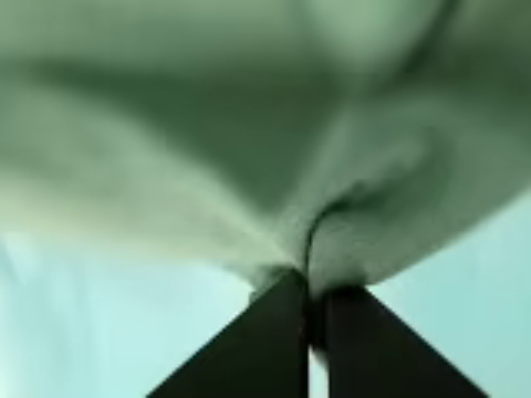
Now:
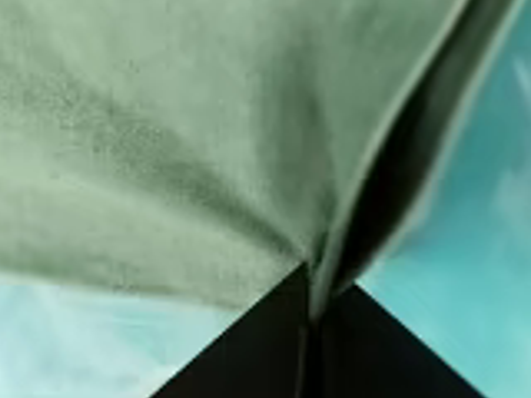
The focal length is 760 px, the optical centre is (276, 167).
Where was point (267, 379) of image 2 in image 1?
on the gripper
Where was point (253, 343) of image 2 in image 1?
on the gripper
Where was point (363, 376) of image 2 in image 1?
on the gripper
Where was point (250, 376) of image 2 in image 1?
on the gripper
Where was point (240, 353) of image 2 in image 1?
on the gripper
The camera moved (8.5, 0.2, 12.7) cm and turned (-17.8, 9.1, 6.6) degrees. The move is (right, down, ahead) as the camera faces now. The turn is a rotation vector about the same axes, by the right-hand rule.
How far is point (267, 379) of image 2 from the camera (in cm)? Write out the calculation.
In image 1: it moves with the camera, so can't triangulate
Depth ≈ 11.3 cm
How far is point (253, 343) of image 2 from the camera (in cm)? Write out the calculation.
In image 1: it moves with the camera, so can't triangulate
Depth ≈ 12.4 cm
